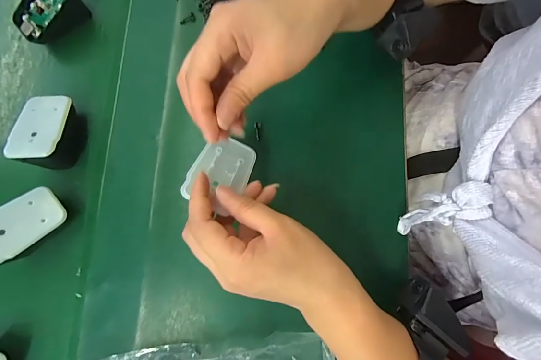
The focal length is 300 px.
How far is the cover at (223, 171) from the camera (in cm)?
24.4
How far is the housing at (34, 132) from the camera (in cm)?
28.2
